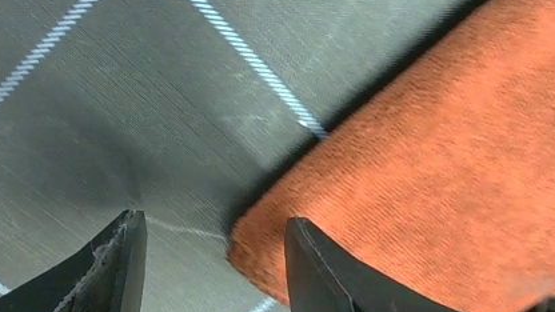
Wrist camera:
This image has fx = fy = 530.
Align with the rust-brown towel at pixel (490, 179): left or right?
right

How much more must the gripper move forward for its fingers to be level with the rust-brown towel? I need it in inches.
0.8

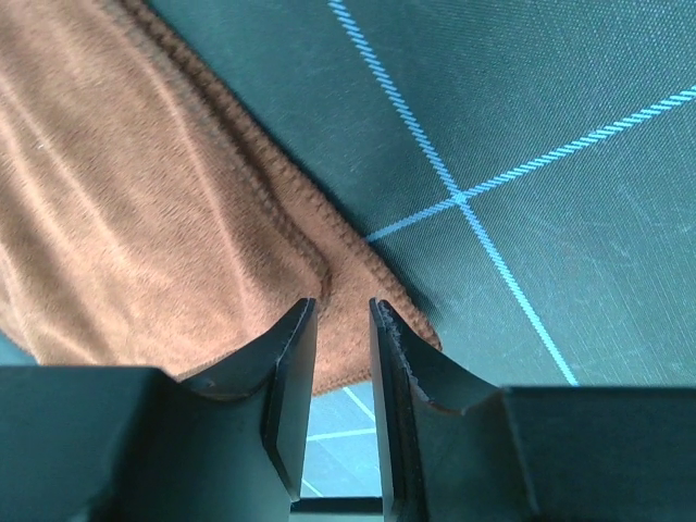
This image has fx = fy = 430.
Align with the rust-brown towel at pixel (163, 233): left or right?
left

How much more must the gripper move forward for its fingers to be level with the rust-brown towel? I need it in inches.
1.5

